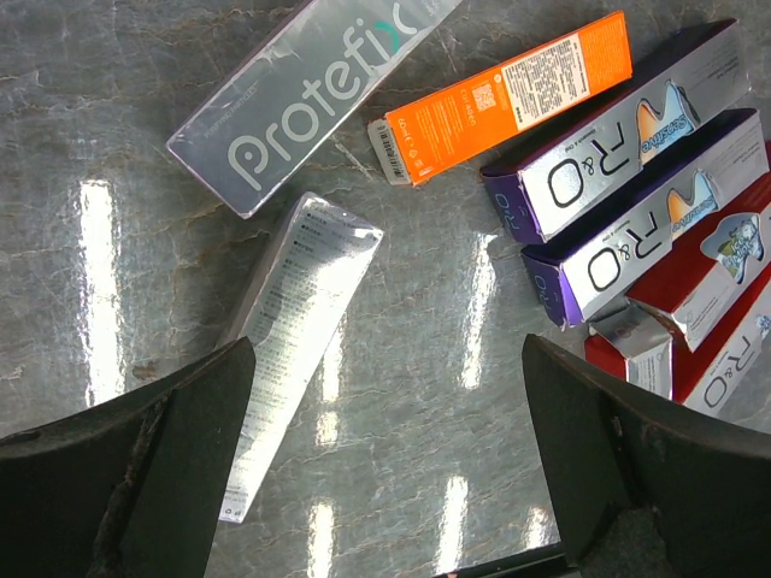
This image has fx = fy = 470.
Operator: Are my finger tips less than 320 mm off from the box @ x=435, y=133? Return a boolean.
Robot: True
